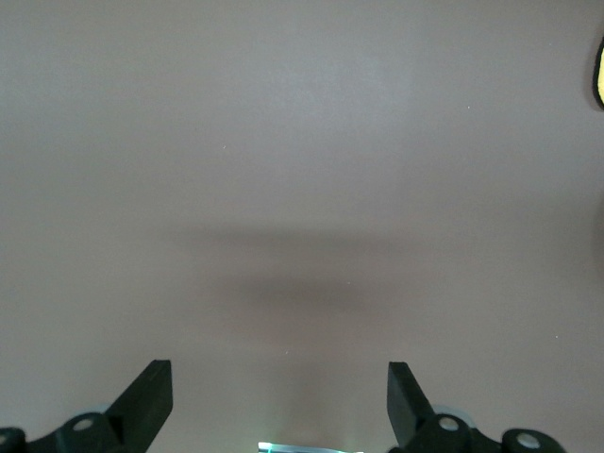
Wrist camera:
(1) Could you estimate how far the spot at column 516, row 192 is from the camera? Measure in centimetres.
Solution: 56.2
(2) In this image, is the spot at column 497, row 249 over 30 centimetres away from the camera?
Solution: Yes.
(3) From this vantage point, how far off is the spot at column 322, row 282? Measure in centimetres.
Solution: 60.2
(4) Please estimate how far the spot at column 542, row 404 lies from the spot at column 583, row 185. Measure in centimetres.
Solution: 38.6
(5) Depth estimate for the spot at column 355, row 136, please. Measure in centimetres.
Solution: 55.1
